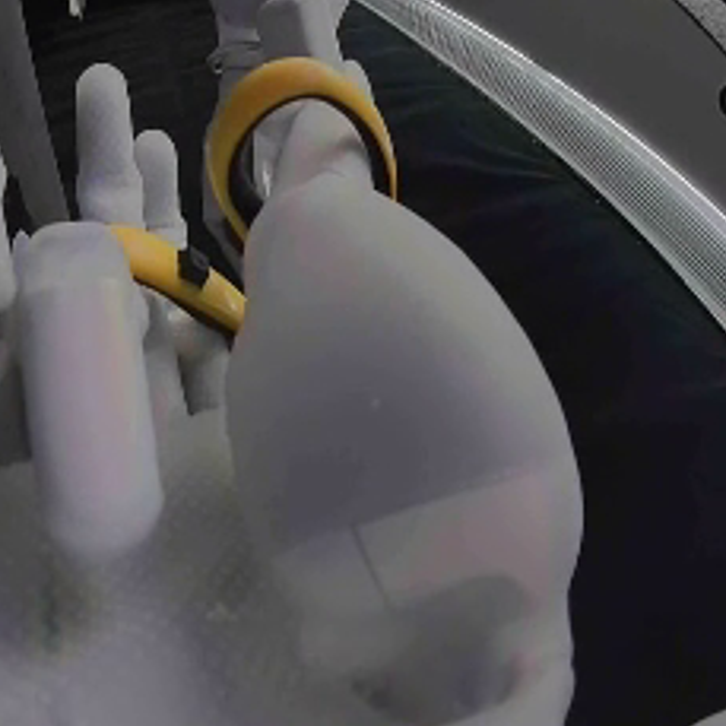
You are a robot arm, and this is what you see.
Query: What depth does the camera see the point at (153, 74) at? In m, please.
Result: 1.417 metres.
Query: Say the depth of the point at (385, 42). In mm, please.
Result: That's 1996 millimetres.
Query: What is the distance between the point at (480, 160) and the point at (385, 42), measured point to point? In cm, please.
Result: They're about 92.6 centimetres apart.
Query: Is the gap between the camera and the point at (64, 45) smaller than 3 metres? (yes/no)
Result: Yes.
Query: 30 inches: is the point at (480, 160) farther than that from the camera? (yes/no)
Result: Yes.
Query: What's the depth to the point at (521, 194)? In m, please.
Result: It's 1.451 metres away.
